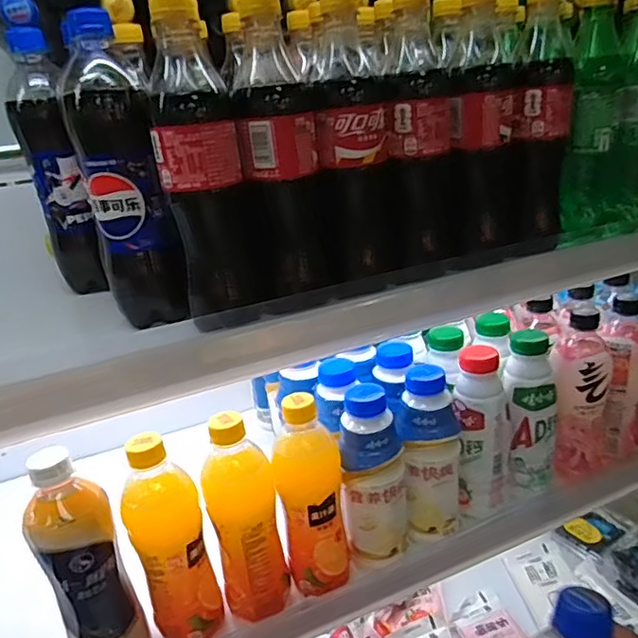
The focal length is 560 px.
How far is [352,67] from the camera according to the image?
501mm

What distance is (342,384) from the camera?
568mm

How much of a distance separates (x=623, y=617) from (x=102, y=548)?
70.1cm

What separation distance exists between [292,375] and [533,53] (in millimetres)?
391

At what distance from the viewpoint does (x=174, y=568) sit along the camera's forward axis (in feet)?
1.521

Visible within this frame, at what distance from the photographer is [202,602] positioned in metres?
0.487

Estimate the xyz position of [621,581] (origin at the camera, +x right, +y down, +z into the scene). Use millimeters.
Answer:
(430, 373, 768)

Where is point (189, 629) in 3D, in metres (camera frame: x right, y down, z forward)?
(-0.113, 0.273, 0.485)

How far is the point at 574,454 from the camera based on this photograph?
2.060 ft

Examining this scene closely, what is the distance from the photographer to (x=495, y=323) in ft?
2.080

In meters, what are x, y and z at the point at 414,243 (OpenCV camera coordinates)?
(0.088, -0.069, 0.518)

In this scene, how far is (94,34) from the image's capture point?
1.419 feet

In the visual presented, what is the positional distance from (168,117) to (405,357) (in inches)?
13.01

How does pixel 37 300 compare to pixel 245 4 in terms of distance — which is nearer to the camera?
pixel 245 4

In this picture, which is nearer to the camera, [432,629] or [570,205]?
[570,205]

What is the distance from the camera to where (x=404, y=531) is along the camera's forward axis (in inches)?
22.25

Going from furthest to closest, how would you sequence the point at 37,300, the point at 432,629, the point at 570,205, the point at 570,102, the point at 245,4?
1. the point at 432,629
2. the point at 37,300
3. the point at 570,205
4. the point at 570,102
5. the point at 245,4

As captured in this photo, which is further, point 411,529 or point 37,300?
point 37,300

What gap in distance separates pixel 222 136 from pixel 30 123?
0.761 feet

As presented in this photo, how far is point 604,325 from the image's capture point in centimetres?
63.8

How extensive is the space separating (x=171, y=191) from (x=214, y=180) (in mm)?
33

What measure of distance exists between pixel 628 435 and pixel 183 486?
1.685 feet

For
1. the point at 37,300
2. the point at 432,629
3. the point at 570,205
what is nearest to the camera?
the point at 570,205
